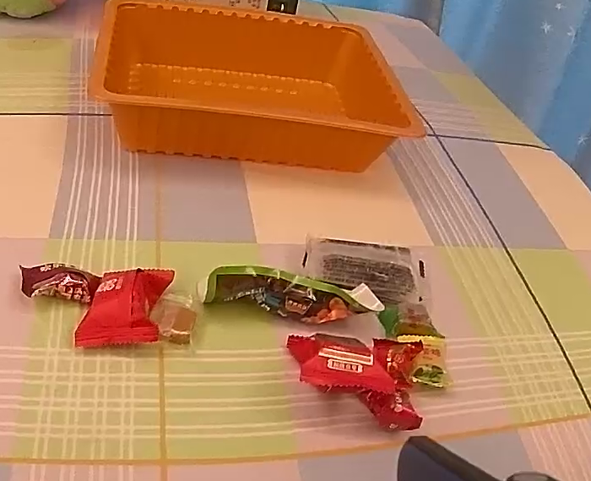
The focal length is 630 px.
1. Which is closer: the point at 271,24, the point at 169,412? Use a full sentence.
Of the point at 271,24 and the point at 169,412, nearest the camera position is the point at 169,412.
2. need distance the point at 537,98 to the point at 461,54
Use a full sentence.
The 3D distance between the point at 537,98 and the point at 461,54 comes to 15.8 centimetres.
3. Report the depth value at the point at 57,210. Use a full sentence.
Seen from the camera, the point at 57,210 lies at a depth of 43.2 centimetres.
